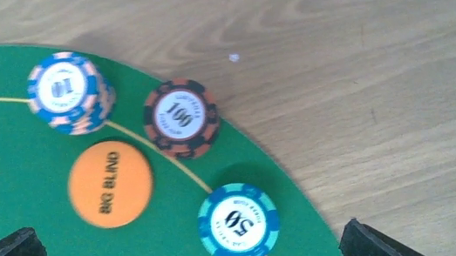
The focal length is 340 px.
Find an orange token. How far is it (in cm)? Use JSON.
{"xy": [110, 178], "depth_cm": 19.3}
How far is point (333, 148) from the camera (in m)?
0.183
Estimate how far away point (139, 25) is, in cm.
20.9
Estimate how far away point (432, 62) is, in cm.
18.1
